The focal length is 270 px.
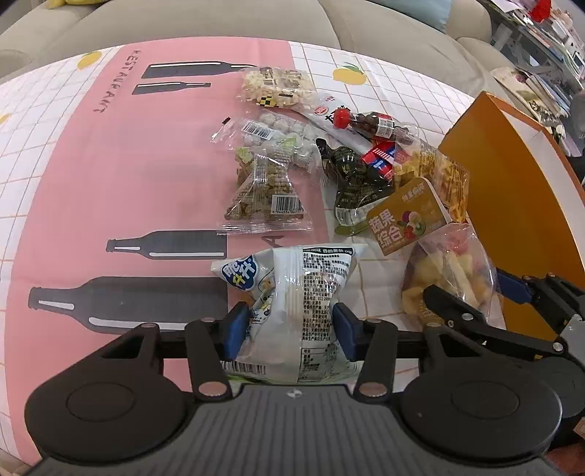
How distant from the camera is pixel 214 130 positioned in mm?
259

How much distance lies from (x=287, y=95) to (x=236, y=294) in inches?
8.05

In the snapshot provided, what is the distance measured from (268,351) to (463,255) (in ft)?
0.50

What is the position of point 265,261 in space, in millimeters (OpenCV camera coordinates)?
(-16, 9, 148)

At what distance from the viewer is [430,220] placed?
6.71 inches

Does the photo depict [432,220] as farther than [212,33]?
No

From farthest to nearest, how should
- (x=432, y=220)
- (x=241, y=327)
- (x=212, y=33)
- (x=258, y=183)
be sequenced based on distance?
(x=212, y=33) > (x=258, y=183) > (x=432, y=220) > (x=241, y=327)

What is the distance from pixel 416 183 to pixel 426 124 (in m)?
0.26

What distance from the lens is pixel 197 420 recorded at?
0.05 meters

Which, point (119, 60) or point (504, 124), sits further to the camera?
point (119, 60)

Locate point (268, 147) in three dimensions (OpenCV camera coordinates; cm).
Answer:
(-2.3, -8.3, 22.3)

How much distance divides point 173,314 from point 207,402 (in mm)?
139

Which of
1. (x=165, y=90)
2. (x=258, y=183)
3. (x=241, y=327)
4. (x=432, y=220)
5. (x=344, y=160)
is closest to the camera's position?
(x=241, y=327)

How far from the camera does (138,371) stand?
0.06 m

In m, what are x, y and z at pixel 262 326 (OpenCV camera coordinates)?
(-0.016, 0.040, 0.129)

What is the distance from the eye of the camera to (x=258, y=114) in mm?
280

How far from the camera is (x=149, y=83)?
275 millimetres

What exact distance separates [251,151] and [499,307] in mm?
316

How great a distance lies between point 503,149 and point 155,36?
57.2 cm

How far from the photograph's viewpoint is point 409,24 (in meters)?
0.61

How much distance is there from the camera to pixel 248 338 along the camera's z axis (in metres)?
0.13

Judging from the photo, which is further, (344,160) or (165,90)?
(165,90)

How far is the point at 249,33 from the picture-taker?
0.39 meters
